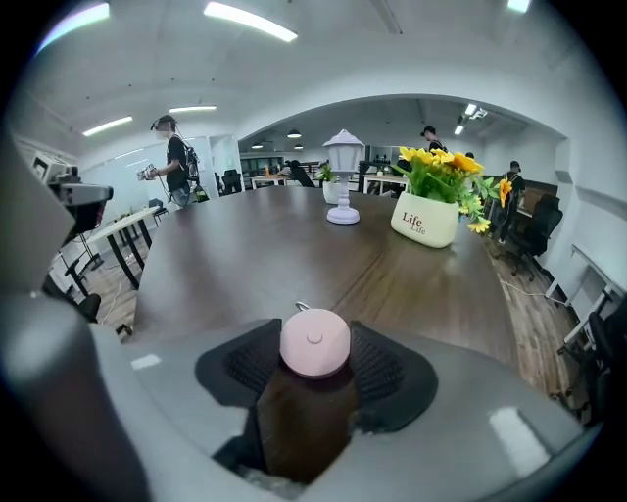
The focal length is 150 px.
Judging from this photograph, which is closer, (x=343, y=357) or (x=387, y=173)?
(x=343, y=357)

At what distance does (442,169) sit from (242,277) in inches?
13.23

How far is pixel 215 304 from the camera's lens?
133 millimetres

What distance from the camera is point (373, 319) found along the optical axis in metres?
0.119

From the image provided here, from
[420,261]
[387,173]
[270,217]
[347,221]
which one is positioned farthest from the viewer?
[387,173]

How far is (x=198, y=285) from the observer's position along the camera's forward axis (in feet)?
0.510

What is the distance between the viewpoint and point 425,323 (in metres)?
0.108

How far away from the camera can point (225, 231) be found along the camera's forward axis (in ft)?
1.019

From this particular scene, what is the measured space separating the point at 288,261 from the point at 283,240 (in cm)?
6.7

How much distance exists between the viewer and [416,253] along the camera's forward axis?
0.209 m

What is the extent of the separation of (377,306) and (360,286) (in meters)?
0.031

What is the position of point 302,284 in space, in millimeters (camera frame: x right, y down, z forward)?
(-15, 40, 161)

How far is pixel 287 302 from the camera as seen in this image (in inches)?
5.51

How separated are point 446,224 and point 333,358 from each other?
0.858ft

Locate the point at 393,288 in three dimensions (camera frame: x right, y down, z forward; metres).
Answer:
(0.086, 0.044, 0.150)

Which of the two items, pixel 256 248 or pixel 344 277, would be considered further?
pixel 256 248

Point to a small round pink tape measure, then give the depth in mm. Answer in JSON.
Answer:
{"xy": [314, 341], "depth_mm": 90}

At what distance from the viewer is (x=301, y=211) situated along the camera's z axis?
42.1cm
